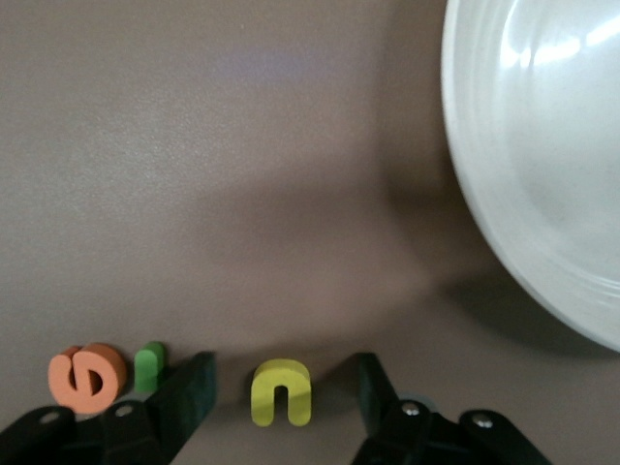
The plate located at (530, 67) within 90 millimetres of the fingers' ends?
nope

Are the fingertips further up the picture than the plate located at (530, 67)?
nope

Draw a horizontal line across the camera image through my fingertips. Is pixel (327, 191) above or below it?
above

